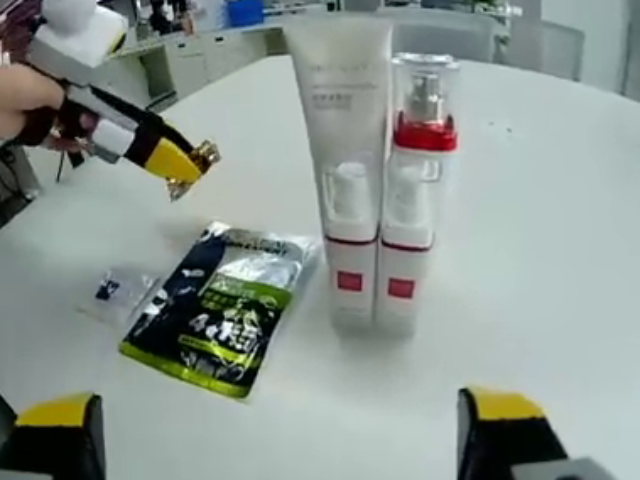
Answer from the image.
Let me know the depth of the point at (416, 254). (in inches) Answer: 7.1 in.
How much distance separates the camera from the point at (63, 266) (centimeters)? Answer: 31.6 cm.
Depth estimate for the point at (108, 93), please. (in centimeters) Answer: 26.4 cm.
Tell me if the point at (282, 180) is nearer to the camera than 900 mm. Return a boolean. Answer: True
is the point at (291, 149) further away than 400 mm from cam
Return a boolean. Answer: True
